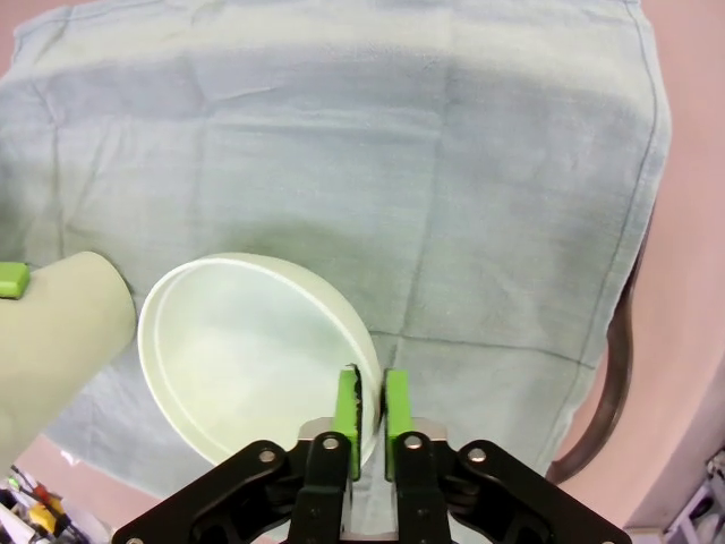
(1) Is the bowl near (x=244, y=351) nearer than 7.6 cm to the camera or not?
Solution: No.
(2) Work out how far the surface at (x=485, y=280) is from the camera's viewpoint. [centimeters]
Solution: 18.3 cm.
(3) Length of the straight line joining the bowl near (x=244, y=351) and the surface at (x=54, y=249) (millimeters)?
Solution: 165 mm.
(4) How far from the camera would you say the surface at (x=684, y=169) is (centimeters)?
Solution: 15.6 cm.
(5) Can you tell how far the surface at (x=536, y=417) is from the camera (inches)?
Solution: 7.8 in.
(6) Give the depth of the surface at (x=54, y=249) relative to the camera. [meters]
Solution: 0.219 m.
